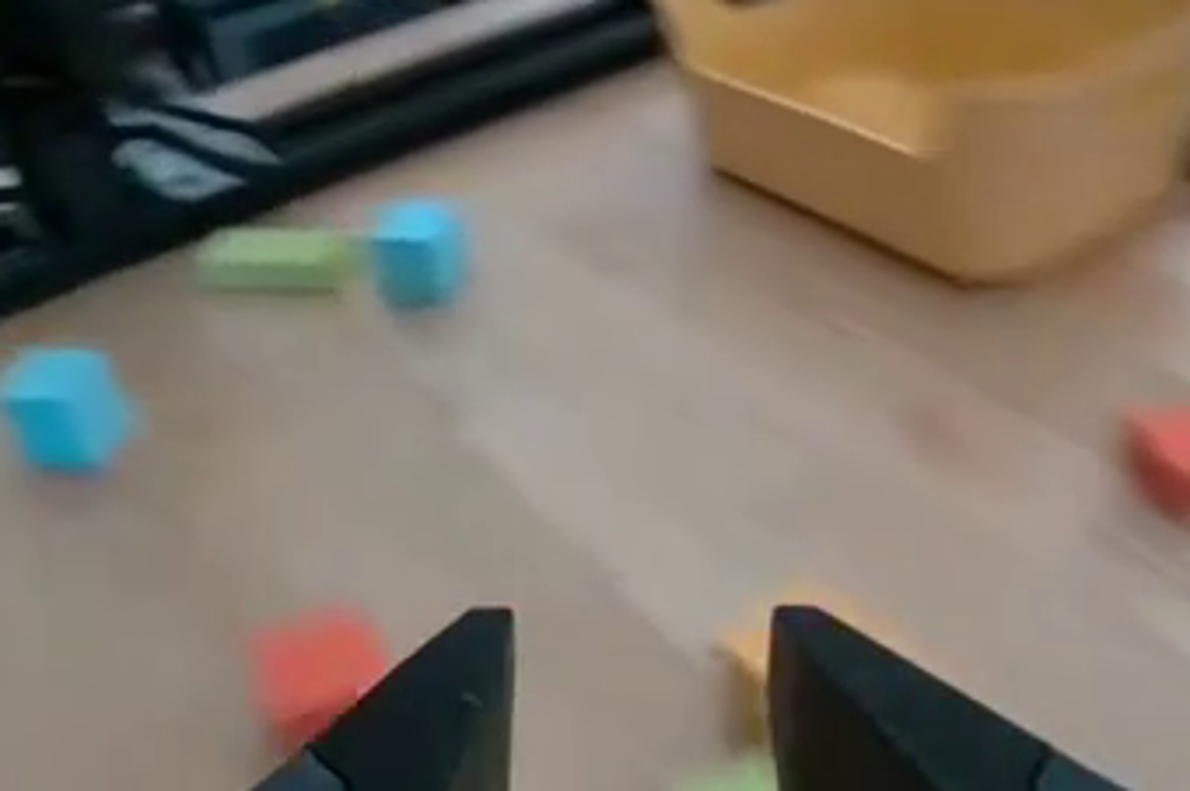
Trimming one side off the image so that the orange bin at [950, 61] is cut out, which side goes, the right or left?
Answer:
right
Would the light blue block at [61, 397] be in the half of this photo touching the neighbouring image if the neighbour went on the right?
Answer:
no
